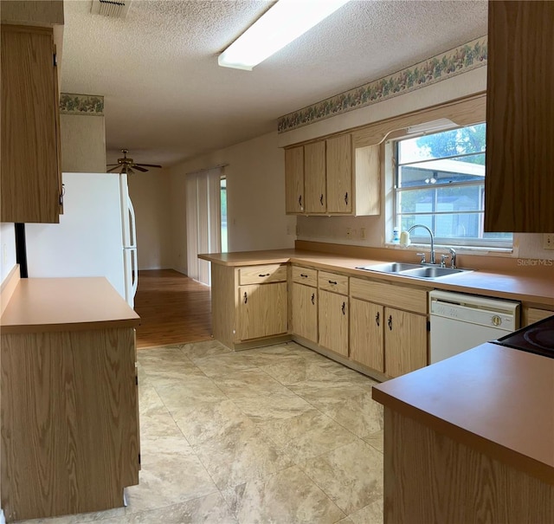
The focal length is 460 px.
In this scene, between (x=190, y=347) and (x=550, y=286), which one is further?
(x=190, y=347)

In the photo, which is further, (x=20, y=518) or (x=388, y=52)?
(x=388, y=52)

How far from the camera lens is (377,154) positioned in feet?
13.2

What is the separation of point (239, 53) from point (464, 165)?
1776mm

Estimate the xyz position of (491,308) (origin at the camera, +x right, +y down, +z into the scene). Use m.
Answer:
(1.13, 0.25, 2.45)

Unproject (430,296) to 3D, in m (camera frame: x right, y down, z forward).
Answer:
(0.94, 0.21, 2.82)

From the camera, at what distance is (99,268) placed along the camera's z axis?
3.57 m

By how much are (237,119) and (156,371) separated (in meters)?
2.81

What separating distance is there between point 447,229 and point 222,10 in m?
2.23

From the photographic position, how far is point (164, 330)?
496cm

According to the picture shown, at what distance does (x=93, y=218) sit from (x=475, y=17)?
9.42ft

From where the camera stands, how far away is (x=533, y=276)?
9.34 feet

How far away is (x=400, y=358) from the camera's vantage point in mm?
3107

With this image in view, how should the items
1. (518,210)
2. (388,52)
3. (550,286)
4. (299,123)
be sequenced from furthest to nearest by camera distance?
1. (299,123)
2. (388,52)
3. (550,286)
4. (518,210)

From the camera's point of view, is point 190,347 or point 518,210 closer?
point 518,210

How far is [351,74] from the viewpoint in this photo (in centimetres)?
349

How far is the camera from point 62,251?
347 cm

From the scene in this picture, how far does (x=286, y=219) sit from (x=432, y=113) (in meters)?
2.49

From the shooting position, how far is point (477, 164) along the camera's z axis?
10.8 feet

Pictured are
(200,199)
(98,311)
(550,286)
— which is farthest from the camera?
(200,199)

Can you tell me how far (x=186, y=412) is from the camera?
9.53 ft

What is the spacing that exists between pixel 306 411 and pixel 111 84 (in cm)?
292

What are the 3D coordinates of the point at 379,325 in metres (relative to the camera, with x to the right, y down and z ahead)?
(0.72, 0.44, 3.26)
